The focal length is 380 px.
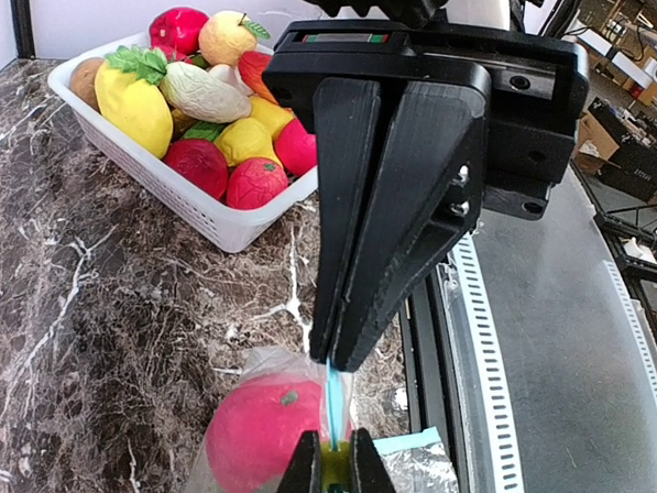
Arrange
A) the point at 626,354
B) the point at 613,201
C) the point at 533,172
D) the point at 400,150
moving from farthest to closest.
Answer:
the point at 613,201
the point at 626,354
the point at 533,172
the point at 400,150

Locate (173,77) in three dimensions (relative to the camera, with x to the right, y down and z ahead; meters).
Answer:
(-0.152, -0.166, 0.325)

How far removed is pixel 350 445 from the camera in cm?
8.5

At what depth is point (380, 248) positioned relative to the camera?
9.1 cm

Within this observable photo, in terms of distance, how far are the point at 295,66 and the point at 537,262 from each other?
525 mm

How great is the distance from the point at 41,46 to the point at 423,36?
0.863m

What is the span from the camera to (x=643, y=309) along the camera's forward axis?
53.5 cm

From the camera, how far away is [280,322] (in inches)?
13.68

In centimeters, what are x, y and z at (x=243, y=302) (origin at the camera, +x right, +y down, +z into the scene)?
(-8.0, 5.3, 35.0)

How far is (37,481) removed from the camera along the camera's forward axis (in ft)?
0.635

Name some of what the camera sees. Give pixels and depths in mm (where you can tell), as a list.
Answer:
- basket (205, 215)
- slotted white strip (486, 342): 395 mm

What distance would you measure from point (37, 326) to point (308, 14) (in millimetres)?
610

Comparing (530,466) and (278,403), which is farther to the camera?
(530,466)

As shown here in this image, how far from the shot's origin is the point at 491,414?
13.41 inches

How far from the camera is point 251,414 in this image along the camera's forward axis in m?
0.162

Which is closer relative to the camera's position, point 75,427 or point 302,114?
point 302,114

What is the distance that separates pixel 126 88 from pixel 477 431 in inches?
18.50

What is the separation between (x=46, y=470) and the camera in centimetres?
20.2
